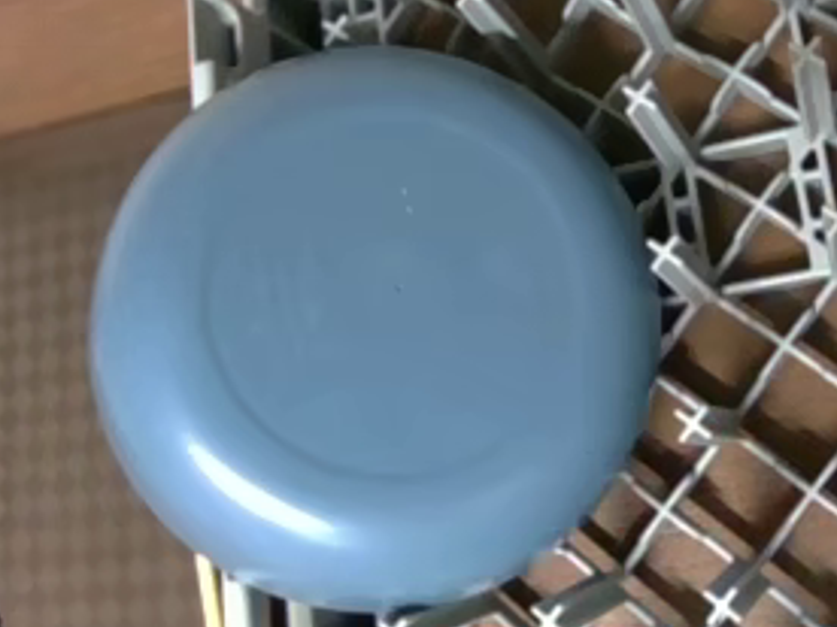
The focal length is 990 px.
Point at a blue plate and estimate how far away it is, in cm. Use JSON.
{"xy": [377, 316], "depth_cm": 30.5}
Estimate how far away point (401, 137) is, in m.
0.318
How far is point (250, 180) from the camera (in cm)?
30.8
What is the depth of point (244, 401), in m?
0.295
